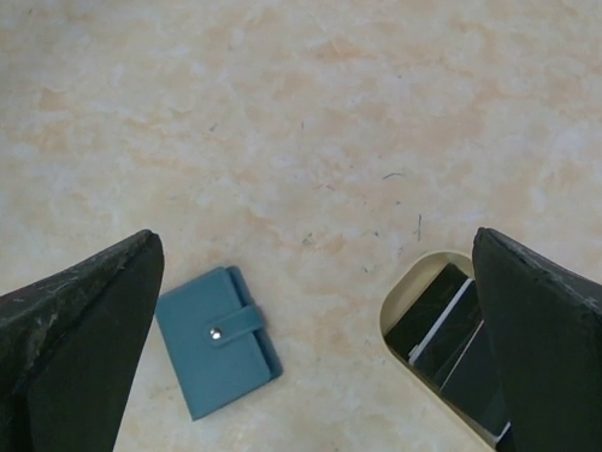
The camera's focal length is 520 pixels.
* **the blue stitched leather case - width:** 3.2 inches.
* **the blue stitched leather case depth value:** 16.6 inches.
